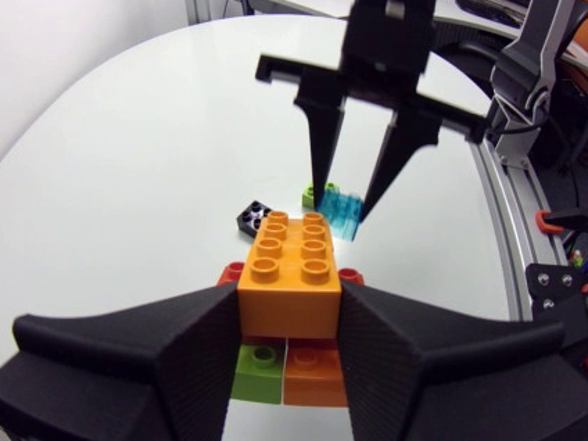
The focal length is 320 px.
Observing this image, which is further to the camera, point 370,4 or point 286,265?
point 370,4

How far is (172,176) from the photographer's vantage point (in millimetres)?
387

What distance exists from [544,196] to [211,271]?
0.42m

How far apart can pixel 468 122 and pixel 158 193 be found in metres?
0.35

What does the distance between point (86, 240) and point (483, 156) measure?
53.6cm

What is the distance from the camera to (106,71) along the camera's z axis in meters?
0.61

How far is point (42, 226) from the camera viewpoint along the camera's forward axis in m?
0.34

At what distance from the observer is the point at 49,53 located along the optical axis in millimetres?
497

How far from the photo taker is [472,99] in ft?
1.70

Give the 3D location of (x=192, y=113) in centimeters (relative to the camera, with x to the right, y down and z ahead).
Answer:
(-16.7, -17.5, 47.6)

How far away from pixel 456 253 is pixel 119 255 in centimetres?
37.7

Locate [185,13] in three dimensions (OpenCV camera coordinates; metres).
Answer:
(-0.444, -0.843, 1.030)

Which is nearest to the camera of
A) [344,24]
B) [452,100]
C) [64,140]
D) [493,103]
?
[493,103]

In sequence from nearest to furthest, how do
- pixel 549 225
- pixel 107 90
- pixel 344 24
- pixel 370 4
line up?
pixel 370 4
pixel 549 225
pixel 107 90
pixel 344 24

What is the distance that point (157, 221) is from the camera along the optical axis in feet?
1.13

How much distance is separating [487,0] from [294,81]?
6.391 ft

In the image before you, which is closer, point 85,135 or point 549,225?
point 549,225

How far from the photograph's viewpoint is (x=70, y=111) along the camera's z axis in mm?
512

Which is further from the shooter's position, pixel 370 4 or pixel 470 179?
pixel 470 179

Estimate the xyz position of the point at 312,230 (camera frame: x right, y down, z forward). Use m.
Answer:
(0.008, 0.005, 0.141)

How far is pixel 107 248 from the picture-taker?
321mm

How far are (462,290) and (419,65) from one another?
23.6cm

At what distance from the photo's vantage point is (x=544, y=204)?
0.31 meters
